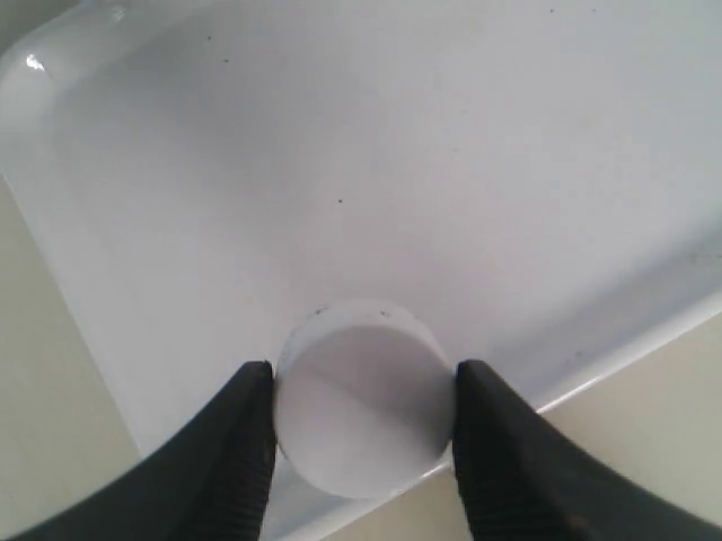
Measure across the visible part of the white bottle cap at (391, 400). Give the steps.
Real size ~ 3.5 cm
Endpoints: (275, 400), (454, 400)
Size in pixels = 454 - 275 = 179 px
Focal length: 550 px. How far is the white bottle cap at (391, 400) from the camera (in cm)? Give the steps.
Distance = focal length * real size / size in pixels = 550 * 3.5 / 179 = 10.8 cm
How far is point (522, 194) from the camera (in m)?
0.191
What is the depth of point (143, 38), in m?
0.207
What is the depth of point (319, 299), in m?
0.189
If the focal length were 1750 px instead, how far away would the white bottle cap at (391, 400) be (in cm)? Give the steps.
Distance = focal length * real size / size in pixels = 1750 * 3.5 / 179 = 34.2 cm
